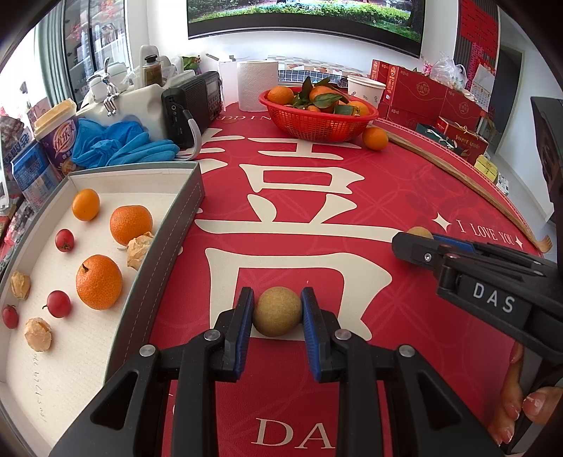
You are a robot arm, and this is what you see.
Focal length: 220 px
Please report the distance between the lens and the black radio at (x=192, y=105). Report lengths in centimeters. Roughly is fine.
22 cm
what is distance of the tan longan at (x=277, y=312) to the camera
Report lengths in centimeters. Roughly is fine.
10 cm
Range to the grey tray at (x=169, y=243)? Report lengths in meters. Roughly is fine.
0.13 m
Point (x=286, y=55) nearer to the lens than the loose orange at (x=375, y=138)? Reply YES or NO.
NO
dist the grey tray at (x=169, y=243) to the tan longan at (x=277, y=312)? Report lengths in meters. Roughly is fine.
0.08 m
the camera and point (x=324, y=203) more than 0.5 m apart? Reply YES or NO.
NO
